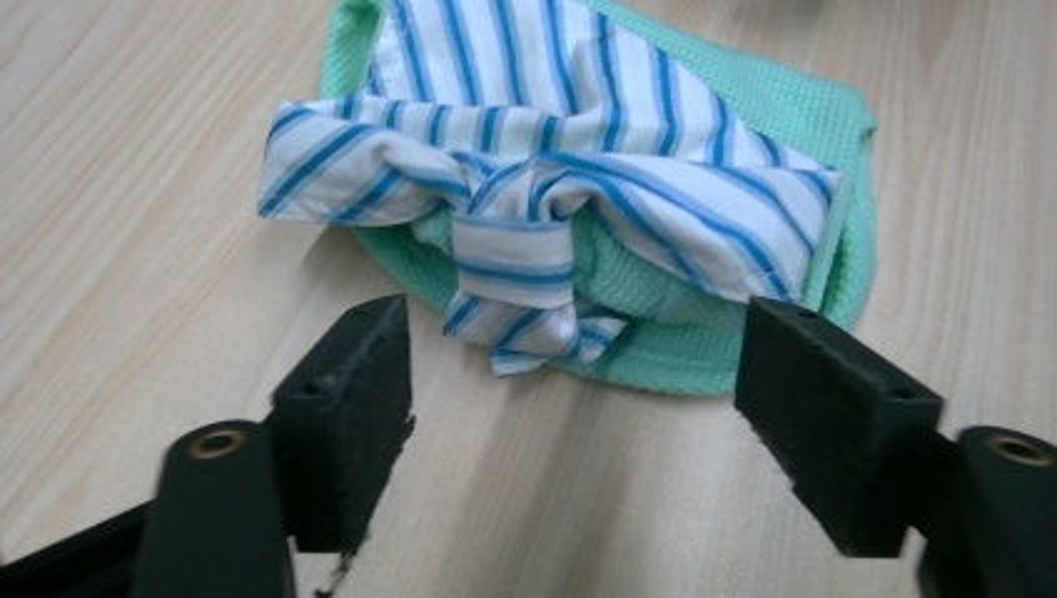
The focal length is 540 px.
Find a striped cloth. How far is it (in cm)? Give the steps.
Pixel: (527, 118)
Opposite edges: (451, 332), (646, 43)
Apparent size = √((646 - 451)² + (332 - 43)²) = 349 px
Real size ≈ 8.5 cm
Depth = focal length × real size / apparent size = 540 × 8.5 / 349 = 13.2 cm
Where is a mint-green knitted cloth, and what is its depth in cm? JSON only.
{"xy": [674, 352], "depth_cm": 14.5}
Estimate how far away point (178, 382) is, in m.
0.145
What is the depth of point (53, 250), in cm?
15.9
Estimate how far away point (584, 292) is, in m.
0.129
